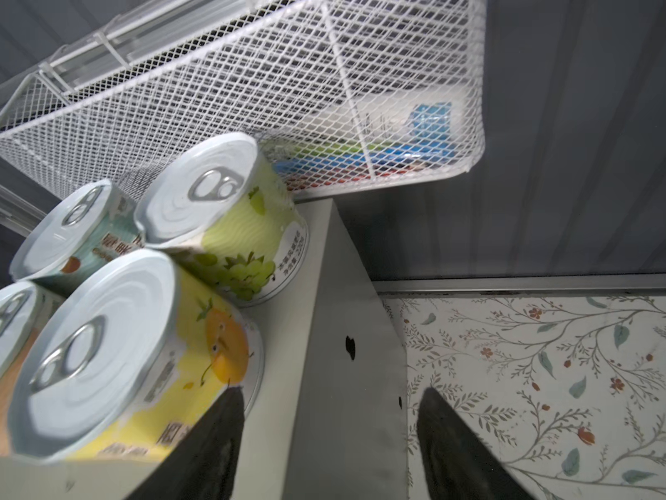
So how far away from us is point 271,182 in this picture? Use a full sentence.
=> Point 271,182 lies at roughly 14.6 centimeters from the camera.
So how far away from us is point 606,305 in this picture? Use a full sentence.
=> Point 606,305 lies at roughly 40.2 centimeters from the camera.
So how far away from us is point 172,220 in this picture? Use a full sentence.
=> Point 172,220 lies at roughly 13.6 centimeters from the camera.
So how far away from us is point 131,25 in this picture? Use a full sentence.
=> Point 131,25 lies at roughly 23.5 centimeters from the camera.
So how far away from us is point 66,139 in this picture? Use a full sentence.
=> Point 66,139 lies at roughly 20.4 centimeters from the camera.
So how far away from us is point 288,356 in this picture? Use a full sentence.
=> Point 288,356 lies at roughly 14.5 centimeters from the camera.
